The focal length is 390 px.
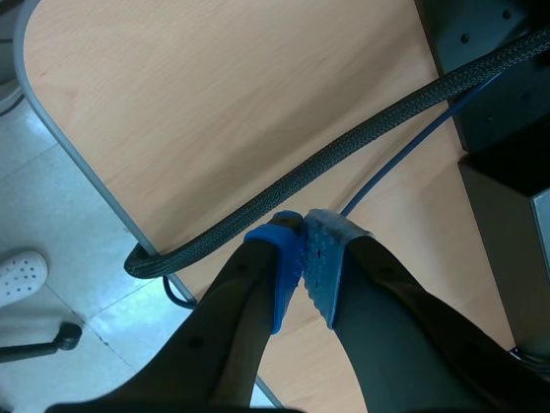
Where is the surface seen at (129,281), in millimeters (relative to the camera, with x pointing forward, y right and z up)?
(1062, -403, -208)

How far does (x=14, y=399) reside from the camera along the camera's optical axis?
45.50 inches

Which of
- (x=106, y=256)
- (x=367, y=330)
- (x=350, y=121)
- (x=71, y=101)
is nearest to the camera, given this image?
(x=367, y=330)

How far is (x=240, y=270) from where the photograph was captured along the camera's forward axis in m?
0.092

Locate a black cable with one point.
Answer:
(344,155)

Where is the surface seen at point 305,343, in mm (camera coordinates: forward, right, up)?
(339, 26, -121)

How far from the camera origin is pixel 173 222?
0.906 feet

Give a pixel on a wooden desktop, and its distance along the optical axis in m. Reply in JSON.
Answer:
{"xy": [226, 96], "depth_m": 0.249}

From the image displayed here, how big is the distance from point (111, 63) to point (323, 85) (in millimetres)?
133

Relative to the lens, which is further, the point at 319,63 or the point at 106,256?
the point at 106,256

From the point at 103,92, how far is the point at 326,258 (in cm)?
19.2

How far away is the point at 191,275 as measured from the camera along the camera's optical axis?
11.57 inches

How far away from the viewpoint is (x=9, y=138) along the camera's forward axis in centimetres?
87.8

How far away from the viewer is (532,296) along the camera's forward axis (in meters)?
0.288

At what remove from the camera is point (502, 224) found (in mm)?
275

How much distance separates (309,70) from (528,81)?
154mm

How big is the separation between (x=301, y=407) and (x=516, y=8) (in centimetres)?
36.3

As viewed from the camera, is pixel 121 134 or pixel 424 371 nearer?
pixel 424 371

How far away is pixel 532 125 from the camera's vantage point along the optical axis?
0.914 feet
